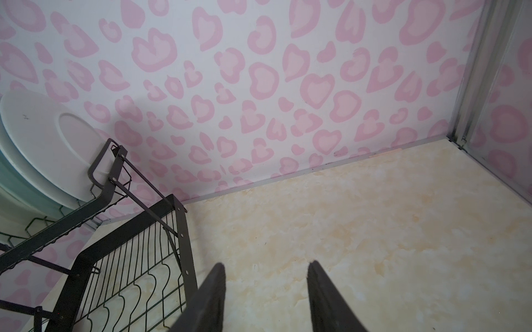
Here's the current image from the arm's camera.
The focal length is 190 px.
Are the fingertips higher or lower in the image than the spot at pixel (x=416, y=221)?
Lower.
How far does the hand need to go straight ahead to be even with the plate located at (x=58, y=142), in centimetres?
18.1 centimetres.
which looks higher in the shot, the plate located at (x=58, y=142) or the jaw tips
The plate located at (x=58, y=142).
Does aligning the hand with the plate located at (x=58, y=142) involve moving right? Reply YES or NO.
NO.
